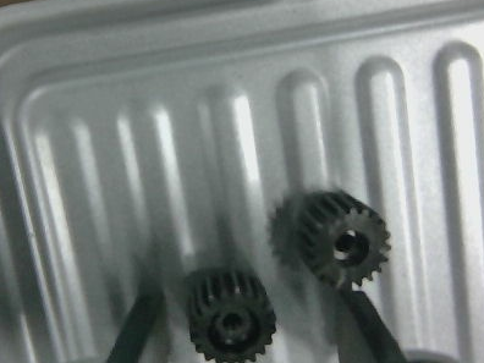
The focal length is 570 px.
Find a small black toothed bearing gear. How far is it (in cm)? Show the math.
Location: (231, 314)
Endpoints: (188, 318), (275, 318)
Size in pixels = 275 - 188 = 87 px
True size ≈ 2.2 cm
Distance = focal length × true size / size in pixels = 570 × 2.2 / 87 = 14.4 cm
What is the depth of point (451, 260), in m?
0.158
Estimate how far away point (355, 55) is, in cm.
14.8
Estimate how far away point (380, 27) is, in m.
0.147
